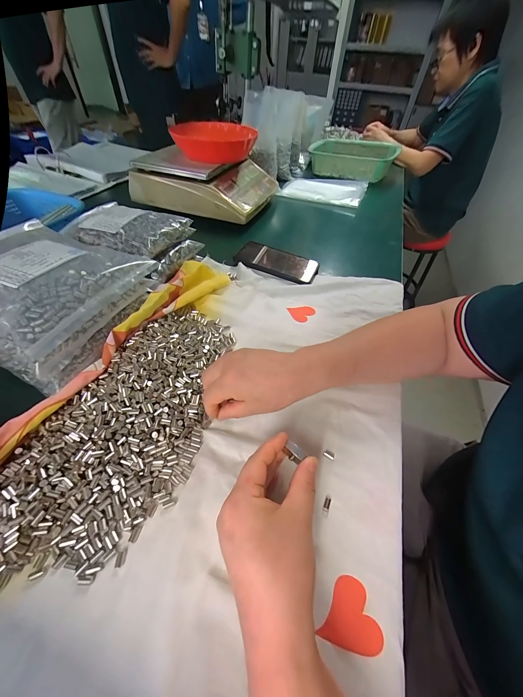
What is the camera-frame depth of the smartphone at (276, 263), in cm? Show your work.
Edge pixels: (238, 251), (315, 275)
Real size across the view: about 16.4 cm
Size in pixels = sqrt((315 - 238)^2 + (275 - 251)^2) = 81 px
Focal length: about 250 px
Depth = focal length * real size / size in pixels = 250 * 16.4 / 81 = 50.6 cm
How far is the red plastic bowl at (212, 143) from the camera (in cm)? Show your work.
Edge pixels: (170, 136), (257, 136)
Real size across the view: about 22.0 cm
Size in pixels = 257 - 170 = 87 px
Depth = focal length * real size / size in pixels = 250 * 22.0 / 87 = 63.2 cm
